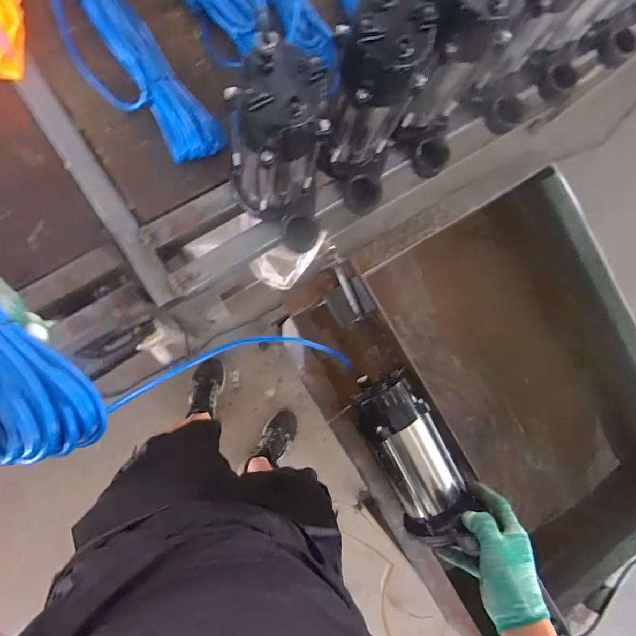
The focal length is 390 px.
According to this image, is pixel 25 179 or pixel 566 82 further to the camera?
pixel 566 82

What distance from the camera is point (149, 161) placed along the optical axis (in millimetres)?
590

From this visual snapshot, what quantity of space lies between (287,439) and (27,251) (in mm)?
957

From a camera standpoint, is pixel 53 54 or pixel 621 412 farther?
pixel 621 412

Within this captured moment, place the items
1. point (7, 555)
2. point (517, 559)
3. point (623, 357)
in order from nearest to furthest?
point (517, 559), point (623, 357), point (7, 555)

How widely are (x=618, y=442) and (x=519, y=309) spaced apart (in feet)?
1.15

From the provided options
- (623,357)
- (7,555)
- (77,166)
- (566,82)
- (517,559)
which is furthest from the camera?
(7,555)

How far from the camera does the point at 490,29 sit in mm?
475

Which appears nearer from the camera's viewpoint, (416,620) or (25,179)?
(25,179)

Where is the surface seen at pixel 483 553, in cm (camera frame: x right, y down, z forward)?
(19.4, 27.9, 43.8)

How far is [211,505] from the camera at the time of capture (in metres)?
0.48

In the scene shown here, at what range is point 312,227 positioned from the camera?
1.989 feet

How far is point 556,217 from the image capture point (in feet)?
2.57

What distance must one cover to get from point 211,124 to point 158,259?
0.20 m

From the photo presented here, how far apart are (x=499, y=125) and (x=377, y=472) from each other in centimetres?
60.4

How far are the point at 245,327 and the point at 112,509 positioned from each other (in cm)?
91.3

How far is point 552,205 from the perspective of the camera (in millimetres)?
785

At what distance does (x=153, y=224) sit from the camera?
572 millimetres

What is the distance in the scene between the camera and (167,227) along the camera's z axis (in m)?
0.58

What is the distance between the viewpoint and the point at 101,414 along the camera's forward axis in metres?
0.29

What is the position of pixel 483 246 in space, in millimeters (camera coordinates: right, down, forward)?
(396, -165, 956)

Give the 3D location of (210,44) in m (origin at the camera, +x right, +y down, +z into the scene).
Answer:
(-0.161, -0.404, 0.617)

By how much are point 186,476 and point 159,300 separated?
26.7 cm
